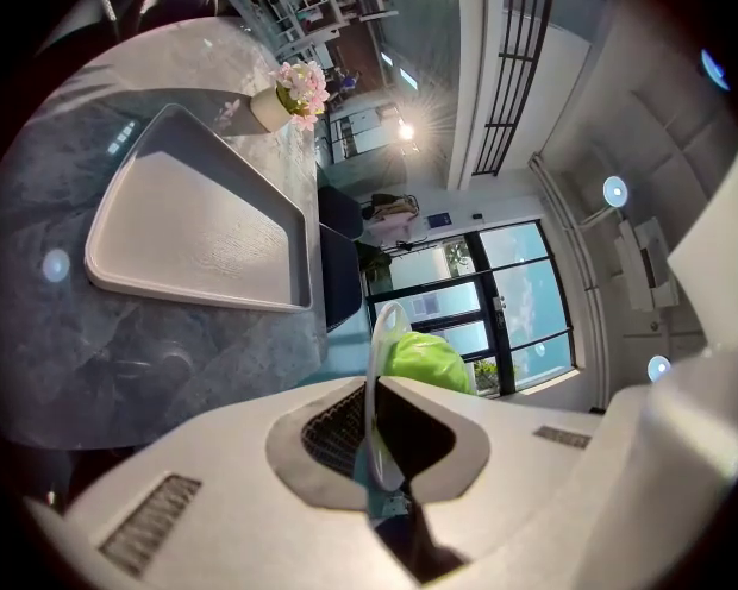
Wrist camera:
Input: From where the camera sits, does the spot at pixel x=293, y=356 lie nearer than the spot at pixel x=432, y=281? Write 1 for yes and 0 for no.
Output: 1
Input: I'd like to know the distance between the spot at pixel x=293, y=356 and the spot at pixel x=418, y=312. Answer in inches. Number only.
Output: 136.6
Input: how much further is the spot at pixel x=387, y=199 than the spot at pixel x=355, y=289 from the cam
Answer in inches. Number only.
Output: 102.6
